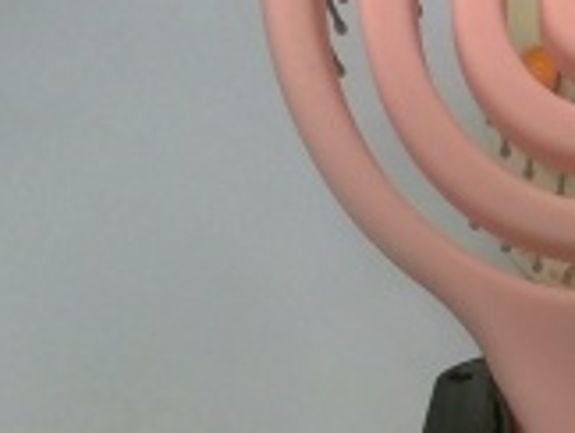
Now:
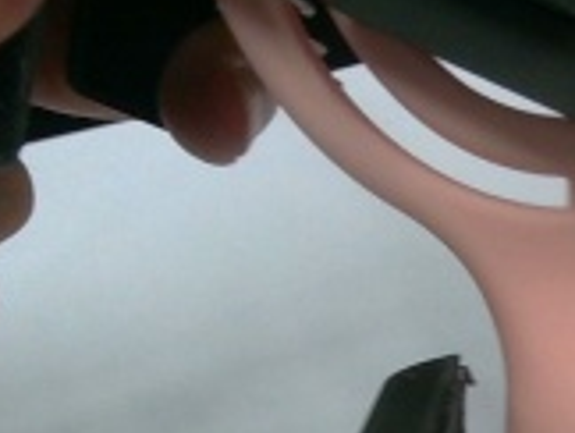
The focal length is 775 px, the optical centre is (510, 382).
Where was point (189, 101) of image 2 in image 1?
out of view
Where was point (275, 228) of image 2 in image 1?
out of view
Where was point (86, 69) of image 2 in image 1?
out of view
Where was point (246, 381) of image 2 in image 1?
out of view
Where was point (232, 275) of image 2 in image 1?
out of view
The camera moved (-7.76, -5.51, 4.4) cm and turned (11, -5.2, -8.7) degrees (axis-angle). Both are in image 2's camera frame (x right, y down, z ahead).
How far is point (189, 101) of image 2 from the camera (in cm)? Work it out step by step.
Match in image 1: out of view, so can't triangulate
Depth ≈ 11.7 cm
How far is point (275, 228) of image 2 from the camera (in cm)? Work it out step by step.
Match in image 1: out of view, so can't triangulate
Depth ≈ 33.8 cm
